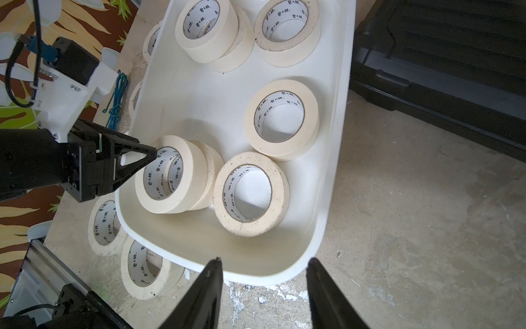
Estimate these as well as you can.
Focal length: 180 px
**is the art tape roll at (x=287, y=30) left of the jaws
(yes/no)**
No.

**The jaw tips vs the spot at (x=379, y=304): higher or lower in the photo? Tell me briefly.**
The jaw tips are higher in the photo.

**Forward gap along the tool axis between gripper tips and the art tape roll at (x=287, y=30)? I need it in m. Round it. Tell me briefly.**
0.36 meters ahead.

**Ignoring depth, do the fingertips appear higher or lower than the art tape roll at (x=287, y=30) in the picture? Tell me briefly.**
The fingertips are lower in the picture.

